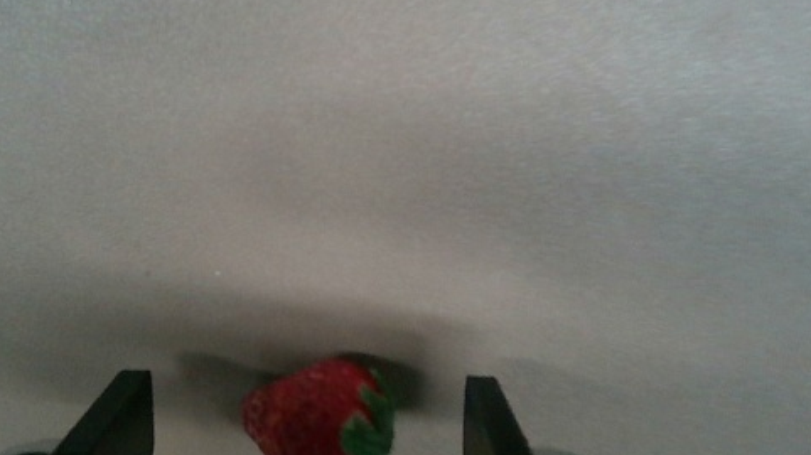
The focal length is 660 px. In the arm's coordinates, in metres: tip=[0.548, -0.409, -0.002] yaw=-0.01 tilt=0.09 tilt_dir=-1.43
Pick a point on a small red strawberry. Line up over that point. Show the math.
Small red strawberry: at (319, 422)
Going straight down, the gripper lands at: (308, 422)
Error right in the image ≈ 0.004 m
Error up in the image ≈ 0.010 m
Image right, in the arm's axes = (cos(yaw), sin(yaw)) = (cos(-0.01), sin(-0.01)) = (1.000, -0.010)
Image up, in the arm's axes = (-sin(yaw), cos(yaw)) = (0.010, 1.000)
Move = error right × image right + error up × image up = 0.004 × (1.000, -0.010) + 0.010 × (0.010, 1.000) = (0.004, 0.010) m
New position = tip + move = (0.548, -0.409) + (0.004, 0.010) = (0.552, -0.399) m
Distance to move = √(0.004² + 0.010²) = 0.011 m
Lined up before moving (within 0.02 m)? 0.011 < 0.02, so yes
